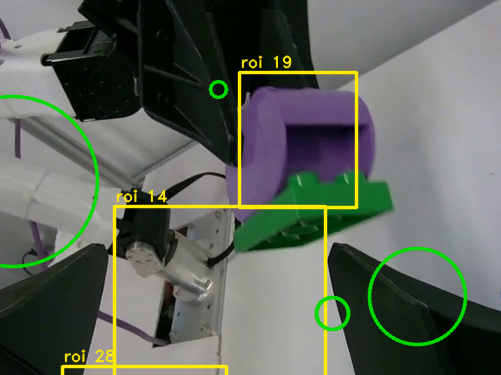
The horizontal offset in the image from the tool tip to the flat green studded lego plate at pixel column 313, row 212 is 2.7 centimetres to the right.
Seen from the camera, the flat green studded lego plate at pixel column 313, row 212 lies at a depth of 10.5 centimetres.
